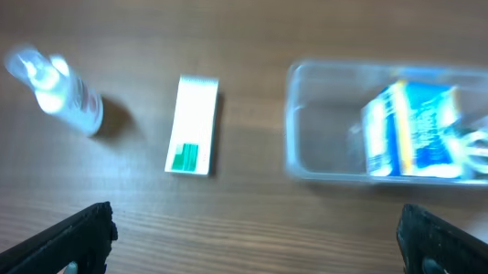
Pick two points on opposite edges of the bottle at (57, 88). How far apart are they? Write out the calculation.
Physical size ~ 4.8 cm
Edges: (39, 105), (74, 72)
Size in the image = sqrt((74 - 39)**2 + (105 - 72)**2) = 48 px
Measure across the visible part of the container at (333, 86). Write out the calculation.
Physical size ~ 13.3 cm
Edges: (415, 183), (420, 66)
Size in the image = sqrt((420 - 415)**2 + (183 - 66)**2) = 117 px
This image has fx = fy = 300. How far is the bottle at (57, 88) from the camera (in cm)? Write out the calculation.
Distance = focal length * physical size / size in the image = 300 * 4.8 / 48 = 30.0 cm
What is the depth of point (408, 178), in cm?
32.4
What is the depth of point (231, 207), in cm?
36.8
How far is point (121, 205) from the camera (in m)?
0.360
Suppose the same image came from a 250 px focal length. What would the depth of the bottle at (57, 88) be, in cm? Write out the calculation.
Distance = focal length * physical size / size in the image = 250 * 4.8 / 48 = 25.0 cm
